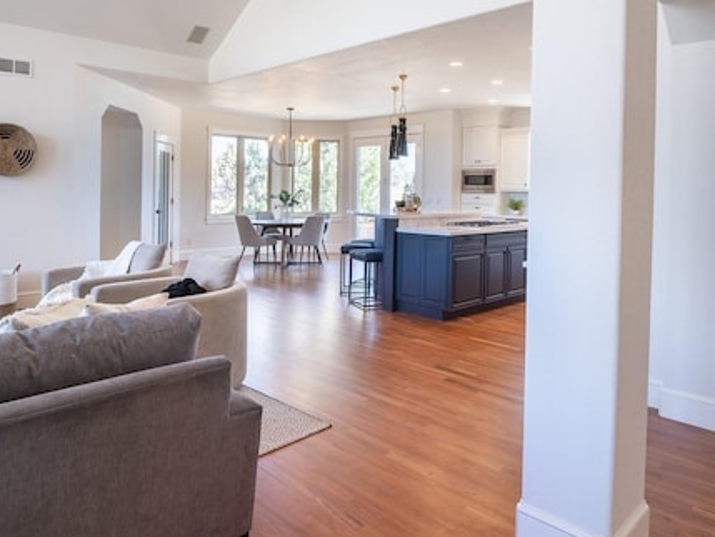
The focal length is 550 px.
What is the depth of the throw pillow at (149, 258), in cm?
436.7
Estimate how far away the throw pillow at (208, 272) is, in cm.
358.0
